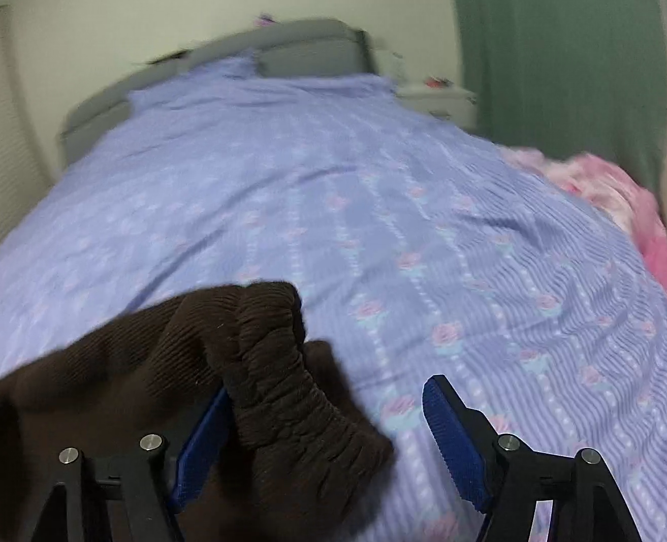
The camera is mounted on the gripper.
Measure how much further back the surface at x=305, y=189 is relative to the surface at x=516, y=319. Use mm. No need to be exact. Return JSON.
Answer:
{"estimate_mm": 187}
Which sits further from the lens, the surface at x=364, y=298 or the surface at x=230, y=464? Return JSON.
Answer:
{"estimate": "surface at x=364, y=298"}
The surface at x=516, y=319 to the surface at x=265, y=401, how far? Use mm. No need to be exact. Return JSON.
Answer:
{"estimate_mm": 202}
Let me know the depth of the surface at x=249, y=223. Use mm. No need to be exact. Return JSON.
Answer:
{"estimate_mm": 361}
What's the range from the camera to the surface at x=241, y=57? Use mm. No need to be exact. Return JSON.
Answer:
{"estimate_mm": 1166}
